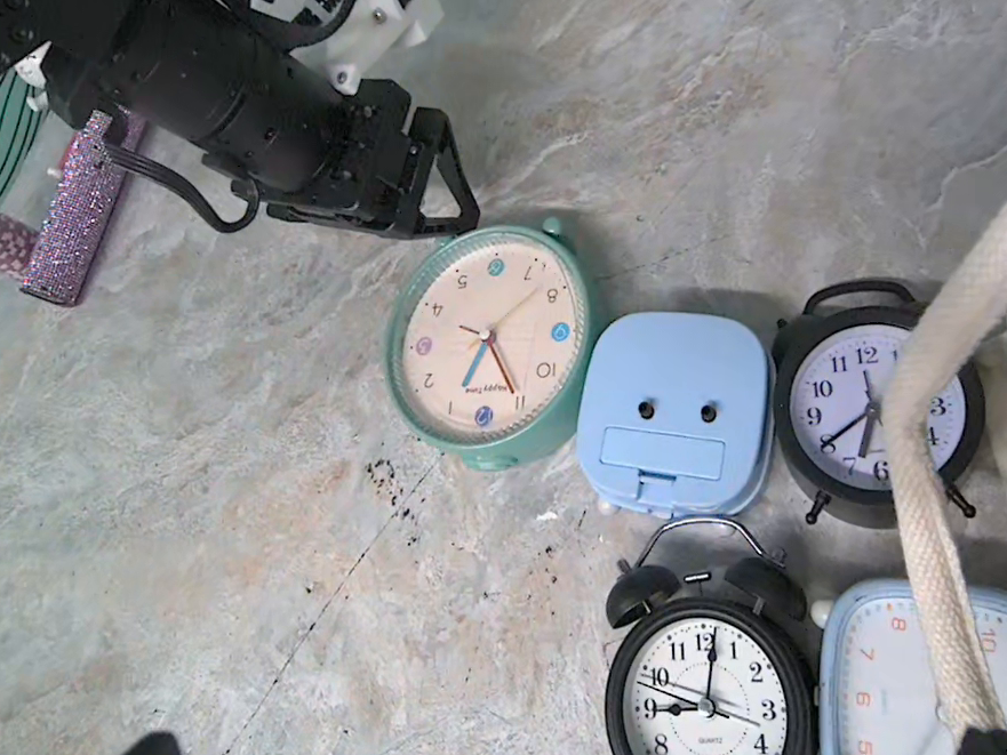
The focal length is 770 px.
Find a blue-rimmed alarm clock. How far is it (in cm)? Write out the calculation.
Location: (669, 438)
Edge pixels: (672, 516), (675, 312)
Size in the image = √((675 − 672)² + (516 − 312)²) = 204 px
Physical size ≈ 9.2 cm
Distance from the camera = focal length × physical size ÷ size in the image = 770 × 9.2 ÷ 204 = 34.7 cm
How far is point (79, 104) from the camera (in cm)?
31.1
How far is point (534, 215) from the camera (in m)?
0.474
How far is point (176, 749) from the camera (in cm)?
9.6
